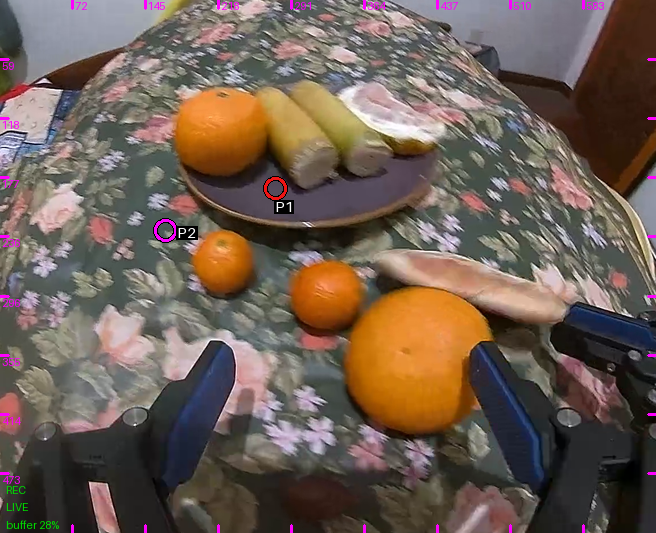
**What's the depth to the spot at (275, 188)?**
It's 23.3 cm away.

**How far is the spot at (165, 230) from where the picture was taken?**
Roughly 20.2 cm from the viewpoint.

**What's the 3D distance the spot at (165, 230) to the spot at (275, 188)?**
7.9 cm or so.

